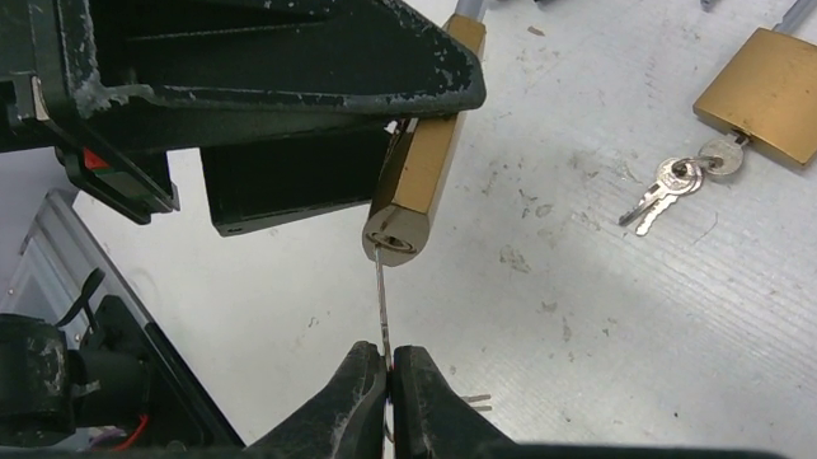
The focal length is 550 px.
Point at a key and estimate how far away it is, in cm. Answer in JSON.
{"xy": [675, 183], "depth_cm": 27.7}
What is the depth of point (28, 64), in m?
0.113
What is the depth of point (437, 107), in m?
0.123
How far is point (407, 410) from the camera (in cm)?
9.6
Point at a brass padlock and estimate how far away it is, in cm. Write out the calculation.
Position in the image: (787, 92)
Edge pixels: (759, 147), (812, 45)
Apparent span = √((812 − 759)² + (147 − 45)²) = 115 px
Physical span ≈ 4.8 cm
Distance = focal length × physical span / apparent span = 550 × 4.8 / 115 = 23.0 cm
